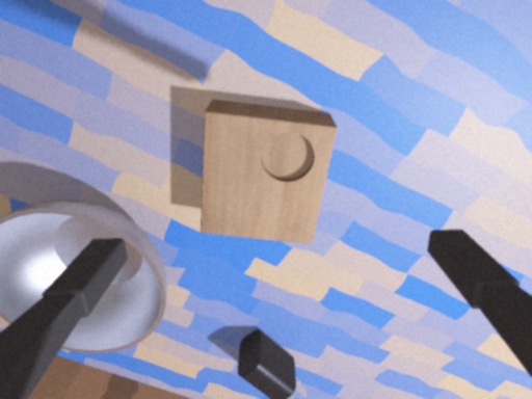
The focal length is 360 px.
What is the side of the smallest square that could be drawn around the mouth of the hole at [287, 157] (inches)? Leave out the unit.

1

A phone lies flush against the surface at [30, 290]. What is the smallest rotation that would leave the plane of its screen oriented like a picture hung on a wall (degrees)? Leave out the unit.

30

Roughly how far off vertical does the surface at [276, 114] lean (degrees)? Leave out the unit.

0

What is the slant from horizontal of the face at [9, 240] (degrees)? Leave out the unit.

61

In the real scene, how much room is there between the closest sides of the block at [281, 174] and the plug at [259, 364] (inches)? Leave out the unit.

4

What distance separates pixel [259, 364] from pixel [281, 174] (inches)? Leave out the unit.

6

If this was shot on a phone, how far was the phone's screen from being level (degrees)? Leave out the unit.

28

